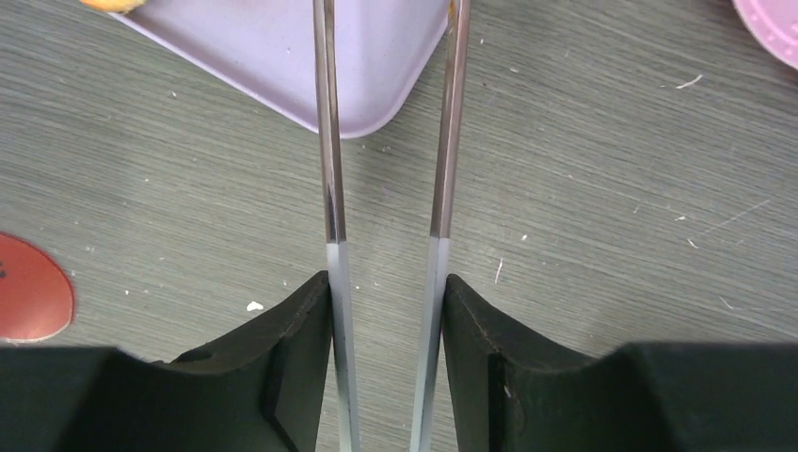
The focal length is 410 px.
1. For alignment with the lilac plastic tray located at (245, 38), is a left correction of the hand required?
Yes
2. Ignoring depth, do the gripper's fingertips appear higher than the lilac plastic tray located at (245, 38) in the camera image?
No
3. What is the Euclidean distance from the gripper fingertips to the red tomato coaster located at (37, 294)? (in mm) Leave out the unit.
255
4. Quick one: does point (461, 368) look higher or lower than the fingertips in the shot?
Lower
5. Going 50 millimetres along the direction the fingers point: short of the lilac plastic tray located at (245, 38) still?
Yes
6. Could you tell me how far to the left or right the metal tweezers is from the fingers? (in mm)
14 to the left
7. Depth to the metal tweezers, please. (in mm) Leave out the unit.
135
